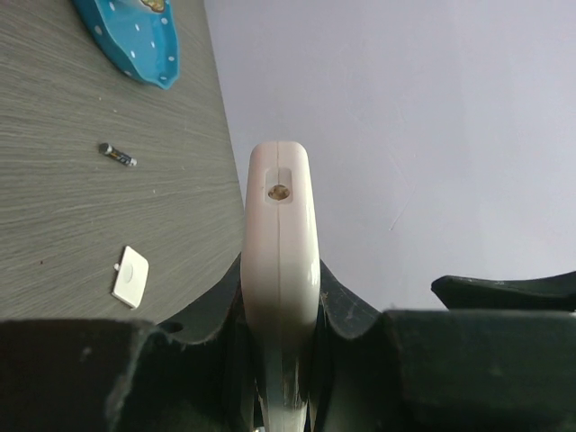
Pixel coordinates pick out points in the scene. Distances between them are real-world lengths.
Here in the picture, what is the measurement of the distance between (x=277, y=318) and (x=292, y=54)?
77.6 cm

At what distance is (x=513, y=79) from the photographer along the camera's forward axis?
71.5cm

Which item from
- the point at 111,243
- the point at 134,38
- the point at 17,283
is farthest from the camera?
the point at 134,38

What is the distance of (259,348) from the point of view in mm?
79

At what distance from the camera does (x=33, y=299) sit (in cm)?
21.6

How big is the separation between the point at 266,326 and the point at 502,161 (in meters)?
0.815

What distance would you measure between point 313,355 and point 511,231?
818 mm

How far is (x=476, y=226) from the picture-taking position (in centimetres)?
75.6

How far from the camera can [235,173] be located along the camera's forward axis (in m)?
0.740

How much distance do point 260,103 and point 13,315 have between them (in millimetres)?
653

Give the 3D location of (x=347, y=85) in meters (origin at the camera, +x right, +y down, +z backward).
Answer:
(0.125, -0.281, -0.749)

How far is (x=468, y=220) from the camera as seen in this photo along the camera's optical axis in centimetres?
75.6

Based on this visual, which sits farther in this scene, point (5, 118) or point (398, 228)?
point (398, 228)

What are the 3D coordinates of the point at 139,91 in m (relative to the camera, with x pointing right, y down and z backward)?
(-0.168, -0.142, -0.393)

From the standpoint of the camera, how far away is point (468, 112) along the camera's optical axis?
28.80 inches

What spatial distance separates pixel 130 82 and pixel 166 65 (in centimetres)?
8.4

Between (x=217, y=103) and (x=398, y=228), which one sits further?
(x=398, y=228)

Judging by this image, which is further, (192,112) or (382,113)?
(382,113)

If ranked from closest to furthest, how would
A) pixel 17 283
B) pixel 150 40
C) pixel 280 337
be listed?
pixel 280 337, pixel 17 283, pixel 150 40

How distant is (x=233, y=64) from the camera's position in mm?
767

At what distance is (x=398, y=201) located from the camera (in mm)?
766

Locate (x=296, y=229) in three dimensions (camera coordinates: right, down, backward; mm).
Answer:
(2, 2, -77)

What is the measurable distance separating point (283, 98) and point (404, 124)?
0.872 ft
